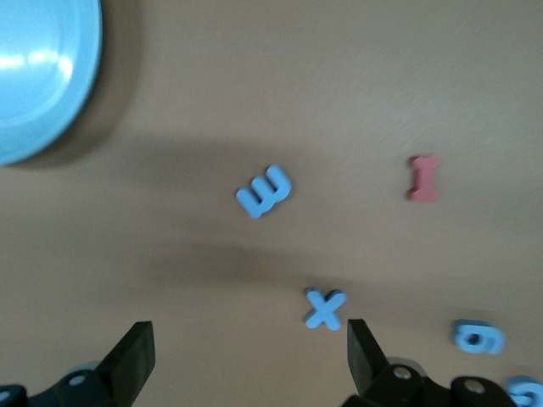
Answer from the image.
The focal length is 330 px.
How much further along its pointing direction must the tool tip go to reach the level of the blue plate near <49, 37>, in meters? Approximately 0.080 m.
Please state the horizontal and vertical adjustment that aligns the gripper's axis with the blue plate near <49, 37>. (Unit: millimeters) Move the gripper 141 mm left and 166 mm up.
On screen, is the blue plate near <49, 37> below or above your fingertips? The blue plate near <49, 37> appears above the fingertips in the photo.
